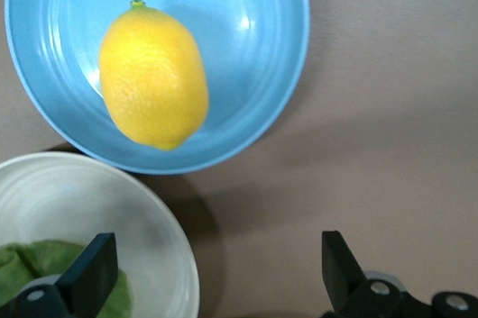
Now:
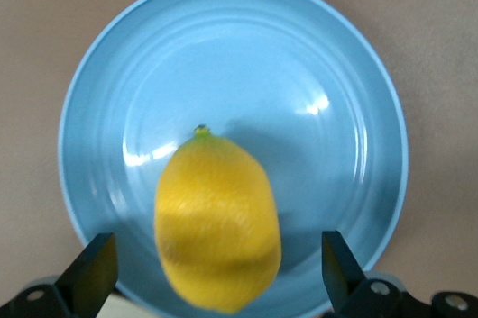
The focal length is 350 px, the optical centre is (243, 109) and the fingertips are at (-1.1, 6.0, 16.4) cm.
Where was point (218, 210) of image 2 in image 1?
[151, 57]
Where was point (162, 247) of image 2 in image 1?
[107, 94]
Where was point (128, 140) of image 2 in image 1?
[73, 22]
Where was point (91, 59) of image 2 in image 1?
out of view
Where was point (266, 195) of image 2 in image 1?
[194, 51]
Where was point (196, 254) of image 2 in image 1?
[135, 97]
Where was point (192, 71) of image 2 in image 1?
out of view
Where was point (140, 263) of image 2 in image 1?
[93, 129]
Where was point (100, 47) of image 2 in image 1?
out of view
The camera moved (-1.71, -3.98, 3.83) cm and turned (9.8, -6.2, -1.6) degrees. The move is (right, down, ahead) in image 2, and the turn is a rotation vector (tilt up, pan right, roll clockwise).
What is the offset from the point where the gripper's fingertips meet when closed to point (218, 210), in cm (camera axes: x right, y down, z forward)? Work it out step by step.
Same point in image 1: (151, 57)
Lens distortion: small
Without the rotation = (151, 57) rotated by (-9.8, 6.2, 1.6) degrees = (192, 116)
Shift in y = 116 - 210 = -94 px
Pixels from centre = 116 - 109 = 7 px
Depth = (focal length * move down - pixels from centre * move ahead) / shift = (350 * (-3.98) - 7 * 3.83) / (-94) = (-1393 - 26.81) / (-94) = -1419.81 / (-94) = 15.1 cm
Right of the camera = (x - centre x) * depth / focal length = (218 - 243) * 15.1 / 350 = -1.1 cm
Down from the camera = (y - centre y) * depth / focal length = (210 - 109) * 15.1 / 350 = 4.4 cm
From the fingertips = (right, down, depth) - fingertips = (-1.1, 4.4, 15.1) - (-1.1, 6.0, 16.4) = (0.0, -1.6, -1.3) cm
Between the fingers? maybe
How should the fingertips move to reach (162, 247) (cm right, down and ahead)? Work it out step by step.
Same point in image 1: (107, 94)
Lens distortion: small
Without the rotation = (107, 94) rotated by (-9.8, 6.2, 1.6) degrees = (148, 150)
Shift in y = 150 - 247 = -97 px
Pixels from centre = 150 - 109 = 41 px
Depth = (focal length * move down - pixels from centre * move ahead) / shift = (350 * (-3.98) - 41 * 3.83) / (-97) = (-1393 - 157.03) / (-97) = -1550.03 / (-97) = 16.0 cm
Right of the camera = (x - centre x) * depth / focal length = (162 - 243) * 16.0 / 350 = -3.7 cm
Down from the camera = (y - centre y) * depth / focal length = (247 - 109) * 16.0 / 350 = 6.3 cm
From the fingertips = (right, down, depth) - fingertips = (-3.7, 6.3, 16.0) - (-1.1, 6.0, 16.4) = (-2.6, 0.3, -0.4) cm
Between the fingers? maybe
